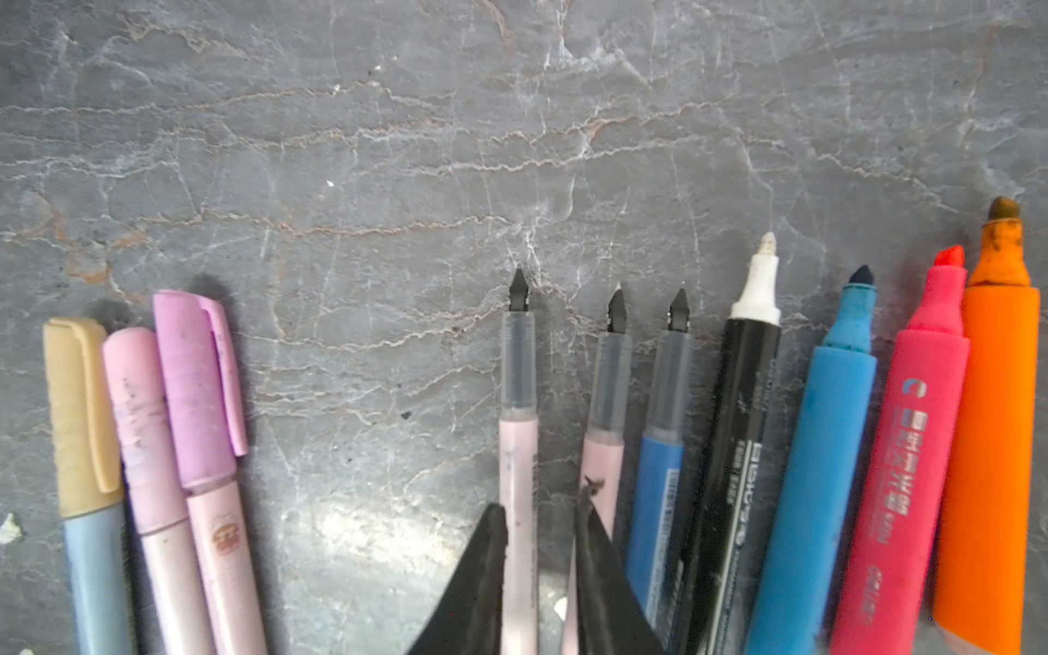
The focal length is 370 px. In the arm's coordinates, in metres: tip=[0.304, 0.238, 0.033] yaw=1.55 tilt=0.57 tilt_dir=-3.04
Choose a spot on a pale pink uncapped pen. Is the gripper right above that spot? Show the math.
Pale pink uncapped pen: at (519, 432)
Where the gripper would land: (537, 500)
Offset right in the picture ≈ -0.005 m
Offset up in the picture ≈ 0.019 m
Picture right, in the arm's axes = (cos(yaw), sin(yaw)) = (cos(1.55), sin(1.55)) = (0.021, 1.000)
Picture up, in the arm's axes = (-sin(yaw), cos(yaw)) = (-1.000, 0.021)
Move = offset right × picture right + offset up × picture up = -0.005 × (0.021, 1.000) + 0.019 × (-1.000, 0.021) = (-0.019, -0.005) m
New position = tip + move = (0.304, 0.238) + (-0.019, -0.005) = (0.285, 0.233) m
Length of the move = √((-0.019)² + (-0.005)²) = 0.01965 m
Lined up (within 0.02 m)? 0.01965 < 0.02, so yes
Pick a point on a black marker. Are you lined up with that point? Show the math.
Black marker: at (737, 442)
Where the gripper would land: (537, 500)
Offset right in the picture ≈ 0.057 m
Offset up in the picture ≈ 0.017 m
Picture right, in the arm's axes = (cos(yaw), sin(yaw)) = (cos(1.55), sin(1.55)) = (0.021, 1.000)
Picture up, in the arm's axes = (-sin(yaw), cos(yaw)) = (-1.000, 0.021)
Move = offset right × picture right + offset up × picture up = 0.057 × (0.021, 1.000) + 0.017 × (-1.000, 0.021) = (-0.016, 0.057) m
New position = tip + move = (0.304, 0.238) + (-0.016, 0.057) = (0.288, 0.295) m
Length of the move = √((-0.016)² + 0.057²) = 0.059 m
Lined up (within 0.02 m)? 0.059 ≥ 0.02, so no
